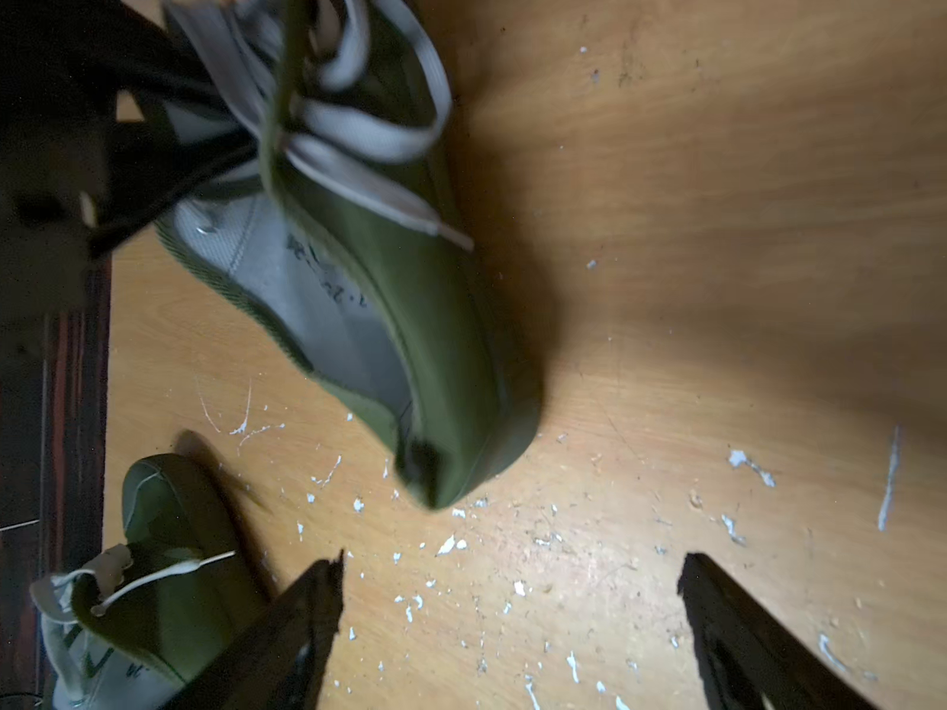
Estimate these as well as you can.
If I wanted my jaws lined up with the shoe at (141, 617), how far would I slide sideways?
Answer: 23.8 centimetres left
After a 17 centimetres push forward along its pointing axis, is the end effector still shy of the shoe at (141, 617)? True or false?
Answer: false
